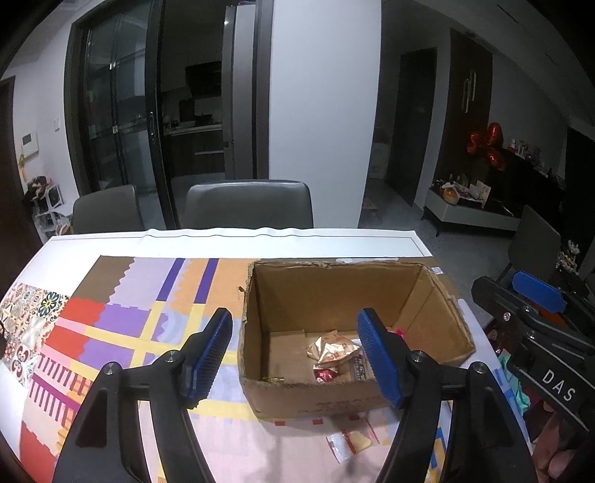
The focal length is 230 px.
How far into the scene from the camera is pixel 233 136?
1.302 meters

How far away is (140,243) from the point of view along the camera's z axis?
1.779 ft

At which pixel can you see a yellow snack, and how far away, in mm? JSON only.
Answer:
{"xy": [355, 441], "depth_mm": 207}

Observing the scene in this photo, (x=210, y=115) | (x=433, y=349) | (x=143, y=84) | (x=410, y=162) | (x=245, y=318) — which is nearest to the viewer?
(x=245, y=318)

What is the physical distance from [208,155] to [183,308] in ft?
10.180

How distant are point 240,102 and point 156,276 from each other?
3.857 feet

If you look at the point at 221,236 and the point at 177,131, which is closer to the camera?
the point at 221,236

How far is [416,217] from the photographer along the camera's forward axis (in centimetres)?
233.7

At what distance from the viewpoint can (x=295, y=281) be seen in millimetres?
279

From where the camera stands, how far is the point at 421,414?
4.6cm

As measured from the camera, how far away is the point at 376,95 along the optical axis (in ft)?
3.241

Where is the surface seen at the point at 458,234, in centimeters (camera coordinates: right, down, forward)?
(184.5, -20.0, 209.9)

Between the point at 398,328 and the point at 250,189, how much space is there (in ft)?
1.670

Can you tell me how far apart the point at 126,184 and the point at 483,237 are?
12.027 feet

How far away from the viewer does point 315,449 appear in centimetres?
20.7

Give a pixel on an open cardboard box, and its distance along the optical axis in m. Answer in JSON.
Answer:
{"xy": [335, 399], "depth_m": 0.181}

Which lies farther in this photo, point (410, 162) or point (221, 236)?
point (410, 162)

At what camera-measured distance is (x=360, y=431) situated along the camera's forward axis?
0.223m

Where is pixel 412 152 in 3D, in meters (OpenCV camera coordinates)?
(1.502, -1.278, 2.426)

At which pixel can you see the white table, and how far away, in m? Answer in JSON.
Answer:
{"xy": [223, 242], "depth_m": 0.561}
